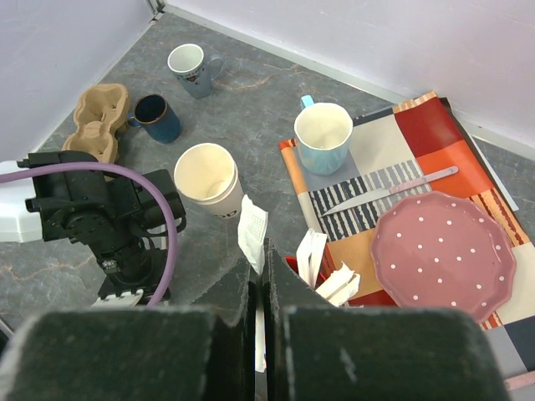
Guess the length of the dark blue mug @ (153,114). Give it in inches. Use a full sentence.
At full length, the dark blue mug @ (153,114) measures close to 3.6 inches.

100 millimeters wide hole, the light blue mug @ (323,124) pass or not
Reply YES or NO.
YES

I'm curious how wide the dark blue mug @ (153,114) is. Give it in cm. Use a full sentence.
The dark blue mug @ (153,114) is roughly 6.4 centimeters across.

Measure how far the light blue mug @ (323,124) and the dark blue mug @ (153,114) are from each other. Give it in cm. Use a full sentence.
Going straight from the light blue mug @ (323,124) to the dark blue mug @ (153,114) covers 31.9 centimeters.

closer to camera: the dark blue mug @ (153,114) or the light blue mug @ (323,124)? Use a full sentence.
Measured from the camera, the closer of the dark blue mug @ (153,114) and the light blue mug @ (323,124) is the light blue mug.

